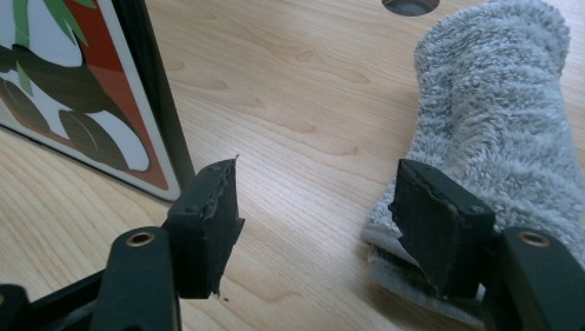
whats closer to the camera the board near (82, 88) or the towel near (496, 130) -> the towel
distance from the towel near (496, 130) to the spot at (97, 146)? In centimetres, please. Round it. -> 22 cm
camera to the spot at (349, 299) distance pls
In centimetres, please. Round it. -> 16 cm
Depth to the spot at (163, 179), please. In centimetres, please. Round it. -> 18 cm
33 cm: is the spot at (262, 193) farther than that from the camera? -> no
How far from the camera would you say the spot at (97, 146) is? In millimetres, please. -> 189 mm
